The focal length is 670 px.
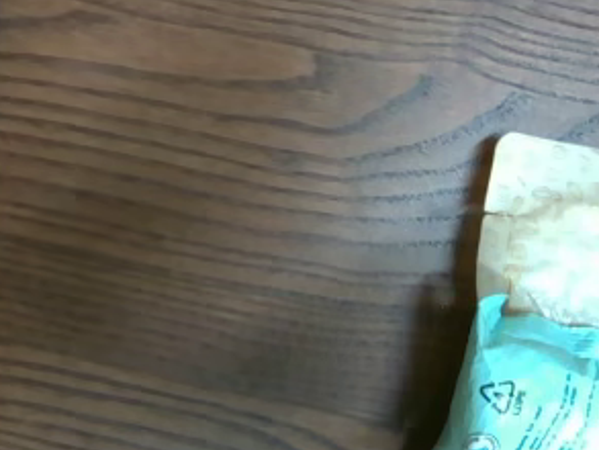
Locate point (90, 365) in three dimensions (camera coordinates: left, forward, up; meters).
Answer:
(0.077, 0.238, -0.051)

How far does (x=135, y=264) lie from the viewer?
23.5cm

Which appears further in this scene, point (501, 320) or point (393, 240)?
point (393, 240)

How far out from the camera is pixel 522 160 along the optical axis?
214 mm

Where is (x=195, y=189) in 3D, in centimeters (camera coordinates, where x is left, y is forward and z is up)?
(3.7, 23.4, 1.2)

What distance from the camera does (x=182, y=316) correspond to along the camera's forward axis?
0.236m

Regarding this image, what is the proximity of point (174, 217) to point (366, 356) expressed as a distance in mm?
84

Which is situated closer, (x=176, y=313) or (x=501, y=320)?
(x=501, y=320)

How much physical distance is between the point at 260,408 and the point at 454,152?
11.3cm

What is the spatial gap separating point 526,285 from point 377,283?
0.168ft

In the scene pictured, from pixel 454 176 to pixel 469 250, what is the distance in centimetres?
2.6

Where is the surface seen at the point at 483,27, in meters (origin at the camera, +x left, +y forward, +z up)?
(-0.061, 0.228, 0.065)

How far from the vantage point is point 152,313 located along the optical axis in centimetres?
23.6

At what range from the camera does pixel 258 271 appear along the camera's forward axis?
0.234m

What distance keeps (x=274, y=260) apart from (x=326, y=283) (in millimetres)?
20

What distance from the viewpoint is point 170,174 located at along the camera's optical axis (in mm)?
234

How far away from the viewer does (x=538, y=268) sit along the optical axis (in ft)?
0.668

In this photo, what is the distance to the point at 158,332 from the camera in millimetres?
236

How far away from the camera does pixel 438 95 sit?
22.9 cm

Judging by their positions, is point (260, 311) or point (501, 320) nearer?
point (501, 320)

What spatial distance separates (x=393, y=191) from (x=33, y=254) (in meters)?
0.130
